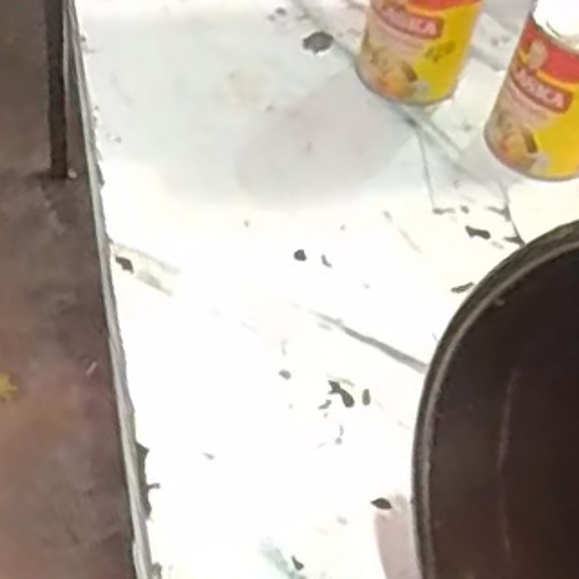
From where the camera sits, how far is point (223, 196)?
633 mm

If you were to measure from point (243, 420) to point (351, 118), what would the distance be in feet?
0.861

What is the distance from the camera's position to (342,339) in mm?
571

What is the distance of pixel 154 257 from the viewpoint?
1.928ft

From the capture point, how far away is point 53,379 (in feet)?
4.504

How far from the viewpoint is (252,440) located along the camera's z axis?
51.9 centimetres

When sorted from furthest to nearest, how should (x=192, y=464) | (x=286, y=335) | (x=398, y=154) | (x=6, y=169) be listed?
1. (x=6, y=169)
2. (x=398, y=154)
3. (x=286, y=335)
4. (x=192, y=464)

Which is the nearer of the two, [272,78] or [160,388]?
[160,388]

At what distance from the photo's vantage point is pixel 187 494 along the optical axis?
49.2 centimetres

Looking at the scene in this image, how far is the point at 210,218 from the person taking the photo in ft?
2.024

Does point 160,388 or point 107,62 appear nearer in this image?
point 160,388

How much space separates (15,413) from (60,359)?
0.328 ft

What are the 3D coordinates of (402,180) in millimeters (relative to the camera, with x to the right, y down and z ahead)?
(73, -71, 667)

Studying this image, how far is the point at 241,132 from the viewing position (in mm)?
681

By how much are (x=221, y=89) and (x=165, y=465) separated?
30.3 centimetres

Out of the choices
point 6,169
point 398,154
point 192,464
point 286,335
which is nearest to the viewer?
point 192,464

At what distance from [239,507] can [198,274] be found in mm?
151

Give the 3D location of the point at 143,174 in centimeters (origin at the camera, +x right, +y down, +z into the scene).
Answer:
(-9.0, -7.1, 62.9)

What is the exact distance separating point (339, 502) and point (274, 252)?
0.544 ft

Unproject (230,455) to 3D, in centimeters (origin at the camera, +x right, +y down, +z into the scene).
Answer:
(-2.9, 8.2, 51.3)

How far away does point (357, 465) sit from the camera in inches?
20.38

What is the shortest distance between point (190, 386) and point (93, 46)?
0.293 meters
